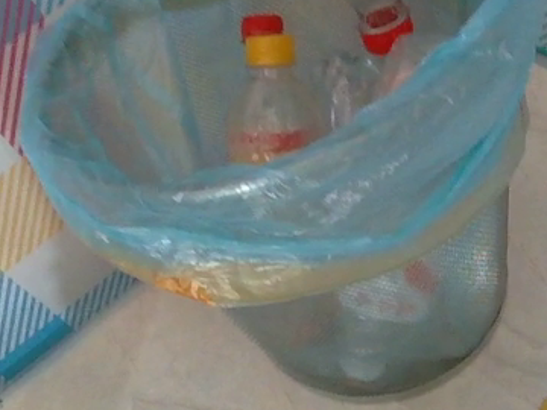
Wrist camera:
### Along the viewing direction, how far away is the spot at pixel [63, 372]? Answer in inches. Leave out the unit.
22.1

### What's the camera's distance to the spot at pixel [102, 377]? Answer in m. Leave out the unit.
0.541

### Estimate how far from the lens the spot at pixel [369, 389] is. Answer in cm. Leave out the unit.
42.0

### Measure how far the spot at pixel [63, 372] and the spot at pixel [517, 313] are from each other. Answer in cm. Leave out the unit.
40.6

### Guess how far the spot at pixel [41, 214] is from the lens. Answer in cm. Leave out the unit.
55.4

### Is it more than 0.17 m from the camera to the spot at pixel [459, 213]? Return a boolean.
true

